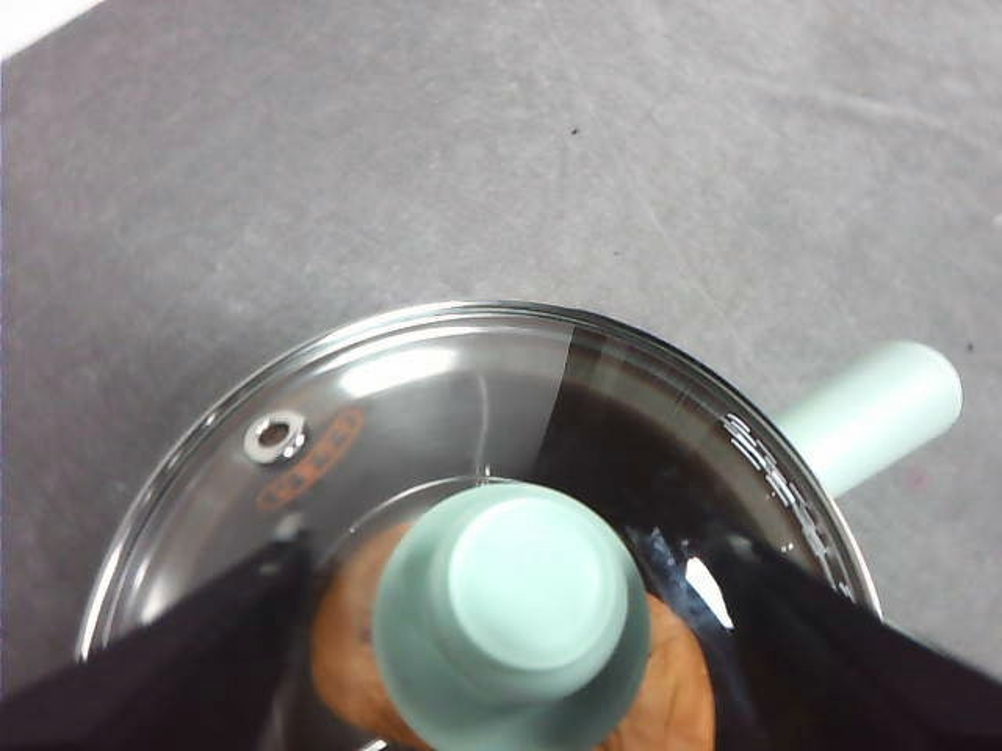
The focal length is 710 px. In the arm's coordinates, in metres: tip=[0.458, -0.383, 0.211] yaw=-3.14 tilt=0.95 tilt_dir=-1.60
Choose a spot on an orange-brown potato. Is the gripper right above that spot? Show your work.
Orange-brown potato: pixel (672, 689)
Spot straight below the gripper: (518, 547)
Error right in the image ≈ 0.034 m
Error up in the image ≈ -0.016 m
Image right, in the arm's axes = (cos(yaw), sin(yaw)) = (cos(-3.14), sin(-3.14)) = (-1.000, -0.002)
Image up, in the arm's axes = (-sin(yaw), cos(yaw)) = (0.002, -1.000)
Move = error right * image right + error up * image up = 0.034 * (-1.000, -0.002) + (-0.016) * (0.002, -1.000) = (-0.034, 0.016) m
Goal = tip + move = (0.458, -0.383) + (-0.034, 0.016) = (0.424, -0.367) m
Length of the move = sqrt((-0.034)^2 + 0.016^2) = 0.038 m
Lined up (within 0.02 m)? 0.038 >= 0.02, so no
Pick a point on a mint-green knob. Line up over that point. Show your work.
Mint-green knob: pixel (526, 589)
Spot straight below the gripper: (518, 547)
Error right in the image ≈ 0.001 m
Error up in the image ≈ -0.012 m
Image right, in the arm's axes = (cos(yaw), sin(yaw)) = (cos(-3.14), sin(-3.14)) = (-1.000, -0.002)
Image up, in the arm's axes = (-sin(yaw), cos(yaw)) = (0.002, -1.000)
Move = error right * image right + error up * image up = 0.001 * (-1.000, -0.002) + (-0.012) * (0.002, -1.000) = (-0.001, 0.012) m
Goal = tip + move = (0.458, -0.383) + (-0.001, 0.012) = (0.457, -0.371) m
Length of the move = sqrt((-0.001)^2 + 0.012^2) = 0.012 m
Lined up to begin with (within 0.02 m)? 0.012 < 0.02, so yes
